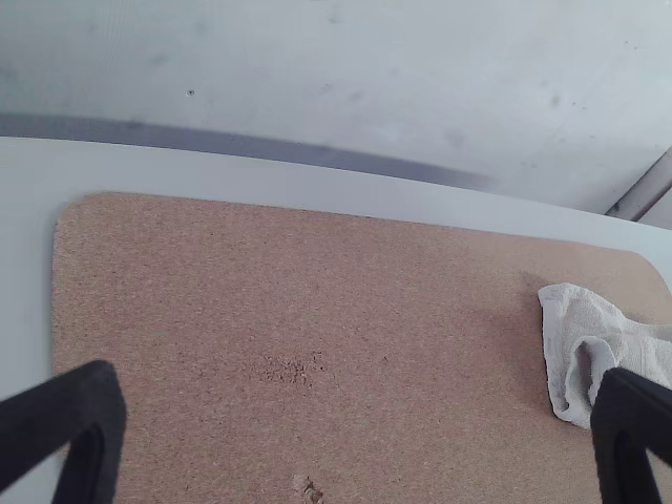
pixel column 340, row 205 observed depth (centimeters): 41.1
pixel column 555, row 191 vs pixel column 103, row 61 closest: pixel column 103, row 61
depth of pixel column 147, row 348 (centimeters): 26.9
